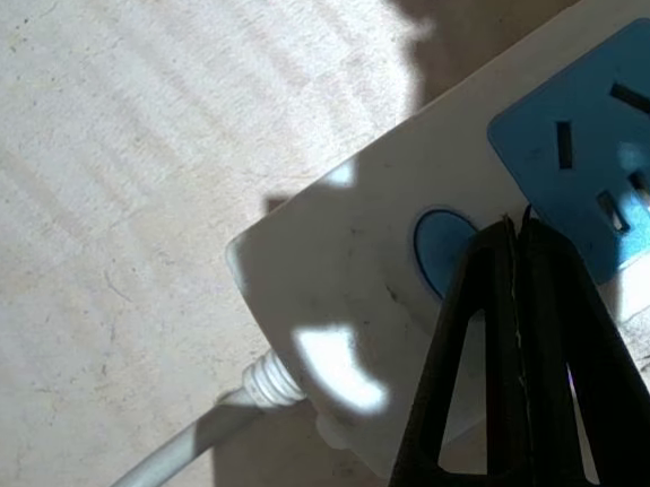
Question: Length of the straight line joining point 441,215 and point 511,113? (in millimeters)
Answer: 23 millimeters

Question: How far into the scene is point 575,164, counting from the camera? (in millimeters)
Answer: 132 millimeters

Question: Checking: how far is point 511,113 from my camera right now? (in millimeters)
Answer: 132 millimeters

